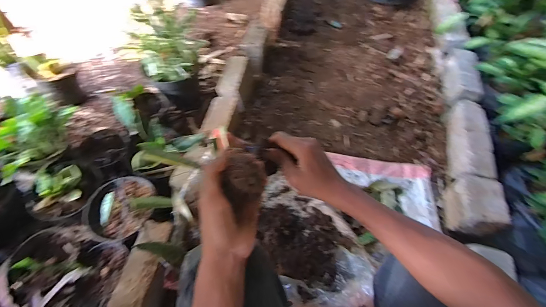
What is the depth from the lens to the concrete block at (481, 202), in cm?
81.8
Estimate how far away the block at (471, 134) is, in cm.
95.1
